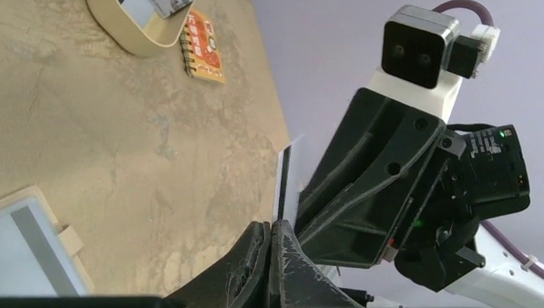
Between the spot at pixel column 15, row 116 and the spot at pixel column 78, row 66, what's closest to the camera?
The spot at pixel column 15, row 116
Distance, the spot at pixel column 15, row 281 to the spot at pixel column 78, row 66?
About 0.206 metres
Given the spot at pixel column 79, row 307 and the spot at pixel column 510, row 236, return the one farther from the camera.
The spot at pixel column 510, row 236
The spot at pixel column 15, row 281 vs the spot at pixel column 262, row 198: is the first one nearer the camera?
Yes
